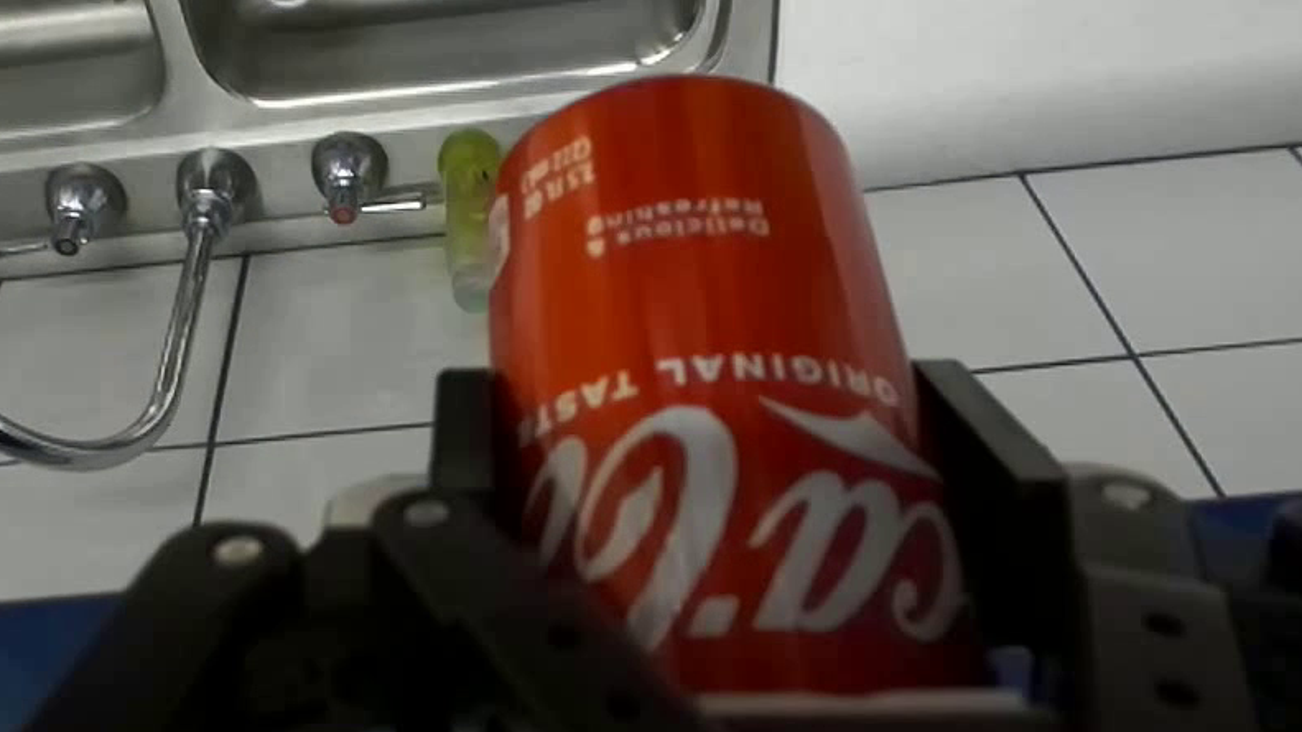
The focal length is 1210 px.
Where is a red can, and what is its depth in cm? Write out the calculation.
Pixel: (700, 268)
Opposite edges: (518, 455), (907, 357)
Size in the image = sqrt((907 - 518)**2 + (455 - 357)**2) = 401 px
Real size ~ 5.1 cm
Distance from the camera = focal length * real size / size in the image = 1210 * 5.1 / 401 = 15.4 cm
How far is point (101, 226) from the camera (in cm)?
92.7
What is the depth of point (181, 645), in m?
0.102
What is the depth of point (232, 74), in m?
0.895
